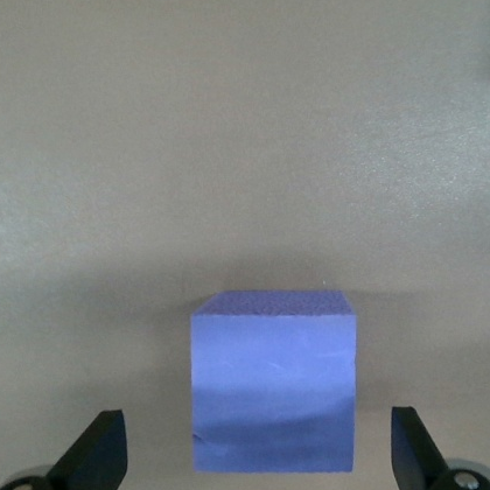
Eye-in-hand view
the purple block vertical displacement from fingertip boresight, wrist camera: Up: 1.6 centimeters.
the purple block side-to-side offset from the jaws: Right: 0.6 centimeters.
